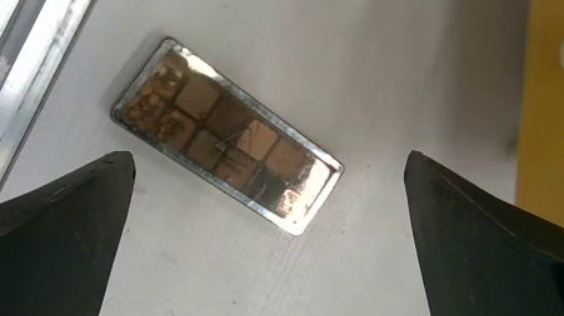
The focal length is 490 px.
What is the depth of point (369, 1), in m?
0.295
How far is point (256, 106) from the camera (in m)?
0.277
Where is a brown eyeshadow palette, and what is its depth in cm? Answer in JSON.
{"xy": [180, 104], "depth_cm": 26.0}
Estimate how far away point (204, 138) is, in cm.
26.7
